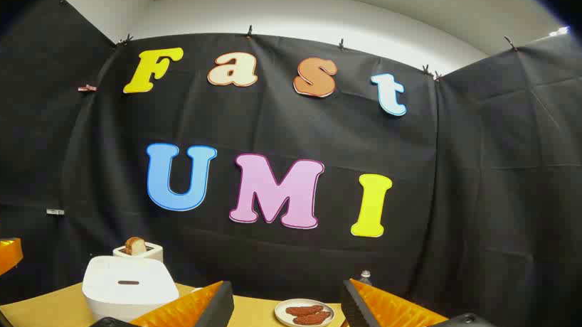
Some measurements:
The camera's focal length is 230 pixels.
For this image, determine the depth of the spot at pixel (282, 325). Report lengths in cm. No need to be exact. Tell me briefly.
Maybe 53cm.
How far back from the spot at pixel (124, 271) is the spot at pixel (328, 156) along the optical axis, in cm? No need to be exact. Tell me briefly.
It's 54cm deeper.
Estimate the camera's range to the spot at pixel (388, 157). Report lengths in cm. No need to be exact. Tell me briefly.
About 102cm from the camera.
